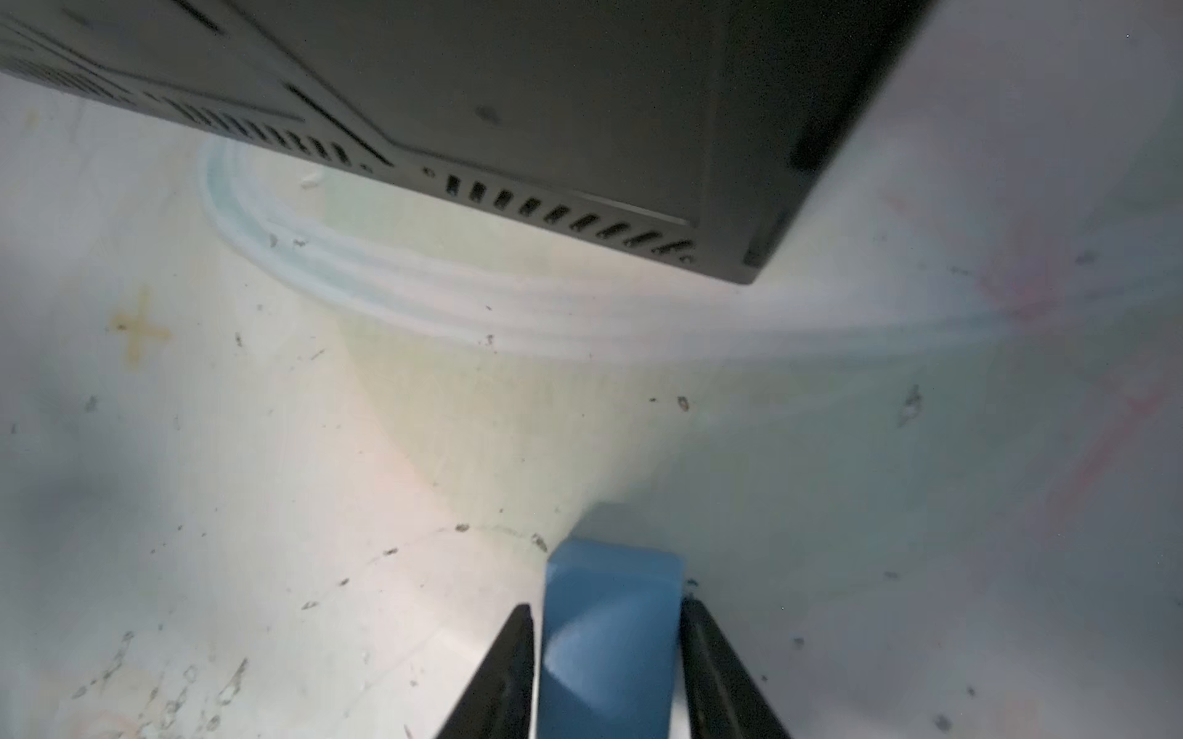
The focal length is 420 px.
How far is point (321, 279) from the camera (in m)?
0.120
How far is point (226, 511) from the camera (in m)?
0.126
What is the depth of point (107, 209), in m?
0.137
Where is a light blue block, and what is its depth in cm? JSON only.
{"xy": [613, 589], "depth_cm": 8.3}
